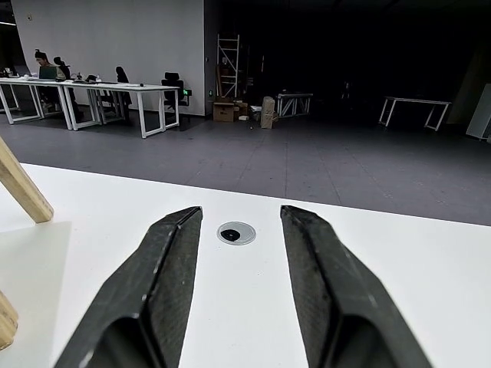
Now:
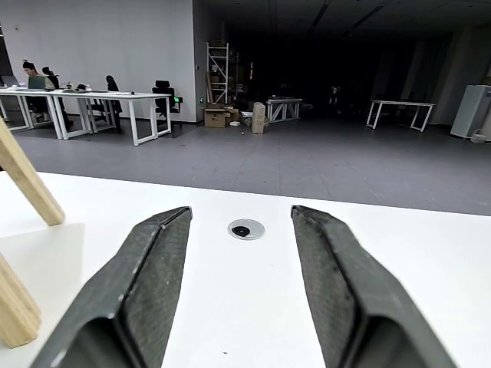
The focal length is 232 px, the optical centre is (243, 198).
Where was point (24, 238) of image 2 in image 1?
[10, 235]
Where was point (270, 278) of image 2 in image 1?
[255, 290]
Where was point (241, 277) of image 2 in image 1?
[225, 287]
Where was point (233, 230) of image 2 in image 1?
[222, 234]
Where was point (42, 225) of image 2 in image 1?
[29, 222]
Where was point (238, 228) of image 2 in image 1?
[228, 231]
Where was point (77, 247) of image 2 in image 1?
[61, 247]
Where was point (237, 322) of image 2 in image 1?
[214, 338]
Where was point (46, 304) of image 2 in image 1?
[21, 308]
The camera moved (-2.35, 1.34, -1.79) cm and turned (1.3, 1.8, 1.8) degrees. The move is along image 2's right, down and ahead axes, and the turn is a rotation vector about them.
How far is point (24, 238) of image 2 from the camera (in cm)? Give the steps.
Match in image 1: (10, 235)
Lens distortion: small
With the camera's turn undone = (10, 235) rotated by (-1.3, -1.8, -1.8) degrees = (-5, 249)
Disparity in x = -5 − 24 = -29 px
Pixels from centre = -5 − 243 = -248 px
Depth = (focal length × move right − pixels from centre × move ahead) / disparity = (232 × (-2.35) − (-248) × (-1.79)) / (-29) = (-545.2 − 443.92) / (-29) = -989.12 / (-29) = 34.1 cm
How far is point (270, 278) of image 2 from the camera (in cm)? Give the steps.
Match in image 1: (255, 290)
Lens distortion: small
With the camera's turn undone = (255, 290) rotated by (-1.3, -1.8, -1.8) degrees = (251, 296)
Disparity in x = 251 − 270 = -19 px
Pixels from centre = 251 − 243 = 8 px
Depth = (focal length × move right − pixels from centre × move ahead) / disparity = (232 × (-2.35) − 8 × (-1.79)) / (-19) = (-545.2 − (-14.32)) / (-19) = -530.88 / (-19) = 27.9 cm
